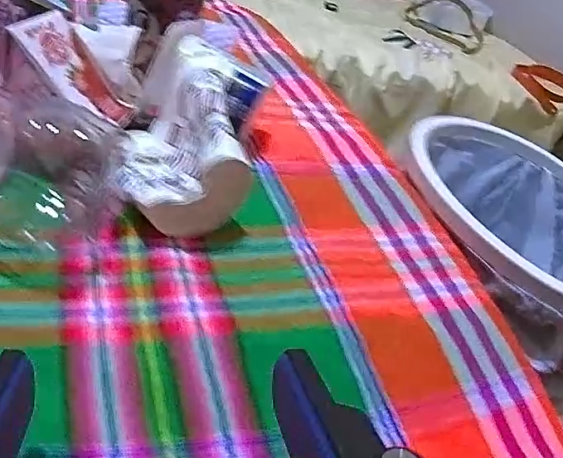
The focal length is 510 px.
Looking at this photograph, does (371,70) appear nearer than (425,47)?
Yes

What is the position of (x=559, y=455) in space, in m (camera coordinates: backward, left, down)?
(-0.186, -0.129, 0.095)

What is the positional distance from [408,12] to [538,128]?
426 millimetres

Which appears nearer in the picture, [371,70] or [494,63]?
[371,70]

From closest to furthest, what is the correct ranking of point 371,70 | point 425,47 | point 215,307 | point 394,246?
point 215,307
point 394,246
point 371,70
point 425,47

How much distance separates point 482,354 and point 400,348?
0.151 feet

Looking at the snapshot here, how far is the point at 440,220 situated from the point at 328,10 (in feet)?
2.567

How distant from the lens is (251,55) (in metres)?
0.432

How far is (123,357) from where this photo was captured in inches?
6.52

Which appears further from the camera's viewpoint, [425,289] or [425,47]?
[425,47]

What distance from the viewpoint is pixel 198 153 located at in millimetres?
212

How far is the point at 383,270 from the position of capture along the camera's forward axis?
0.808ft

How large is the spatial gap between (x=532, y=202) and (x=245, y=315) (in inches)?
14.94

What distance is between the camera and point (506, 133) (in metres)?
0.456

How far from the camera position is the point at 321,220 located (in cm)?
26.3

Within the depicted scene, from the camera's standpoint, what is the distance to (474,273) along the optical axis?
0.270m

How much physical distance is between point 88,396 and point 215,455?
0.045 meters

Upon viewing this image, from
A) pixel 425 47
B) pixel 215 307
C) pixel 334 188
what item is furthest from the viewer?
pixel 425 47

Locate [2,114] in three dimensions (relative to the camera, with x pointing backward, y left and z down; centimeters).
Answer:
(-17.4, 10.7, -4.6)

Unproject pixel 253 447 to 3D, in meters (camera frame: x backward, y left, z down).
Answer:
(-0.153, 0.006, 0.069)

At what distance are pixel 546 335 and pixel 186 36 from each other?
0.926 feet

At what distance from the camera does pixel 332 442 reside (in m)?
0.087

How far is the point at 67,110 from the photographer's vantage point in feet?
0.645
